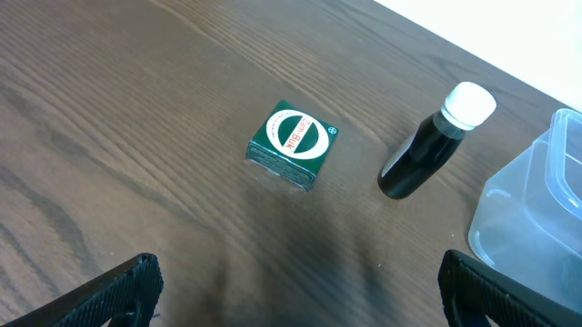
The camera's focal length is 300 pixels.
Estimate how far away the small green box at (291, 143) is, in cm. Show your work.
Real size ≈ 6.0 cm
Endpoints: (261, 127), (324, 160)
Size in pixels = sqrt((324 - 261)^2 + (160 - 127)^2) = 71 px
Distance from the camera = focal length * real size / size in pixels = 300 * 6.0 / 71 = 25.4 cm
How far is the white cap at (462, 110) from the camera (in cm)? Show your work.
Real size ≈ 3.2 cm
Endpoints: (451, 122), (484, 89)
Size in pixels = sqrt((484 - 451)^2 + (122 - 89)^2) = 47 px
Distance from the camera = focal length * real size / size in pixels = 300 * 3.2 / 47 = 20.4 cm
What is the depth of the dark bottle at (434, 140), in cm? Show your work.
Real size ≈ 11.6 cm
Endpoints: (385, 193), (483, 88)
Size in pixels = sqrt((483 - 385)^2 + (193 - 88)^2) = 144 px
Distance from the camera = focal length * real size / size in pixels = 300 * 11.6 / 144 = 24.2 cm
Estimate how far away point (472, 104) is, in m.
0.202
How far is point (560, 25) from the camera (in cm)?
44.9
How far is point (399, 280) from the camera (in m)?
0.230
